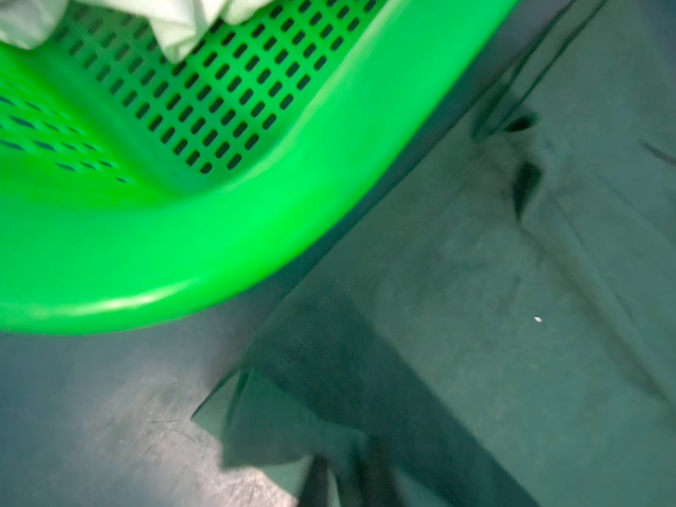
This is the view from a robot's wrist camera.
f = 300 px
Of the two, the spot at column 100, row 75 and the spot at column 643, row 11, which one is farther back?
The more distant is the spot at column 643, row 11.

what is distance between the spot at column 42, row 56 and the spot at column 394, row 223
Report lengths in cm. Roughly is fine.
Somewhere around 17 centimeters.

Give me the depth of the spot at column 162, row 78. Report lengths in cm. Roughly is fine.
Looks like 14 centimeters.

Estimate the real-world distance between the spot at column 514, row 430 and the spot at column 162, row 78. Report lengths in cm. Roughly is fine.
Close to 24 centimeters.

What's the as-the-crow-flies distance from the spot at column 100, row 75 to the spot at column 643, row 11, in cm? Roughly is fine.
Approximately 29 centimeters.

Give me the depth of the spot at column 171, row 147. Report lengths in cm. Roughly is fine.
Around 14 centimeters.

